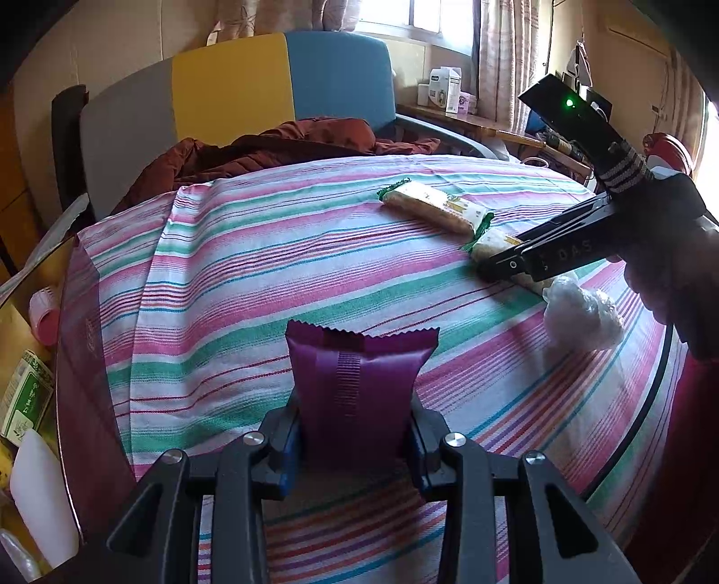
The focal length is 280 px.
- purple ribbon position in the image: no purple ribbon in this image
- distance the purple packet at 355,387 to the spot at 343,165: 34.6 centimetres
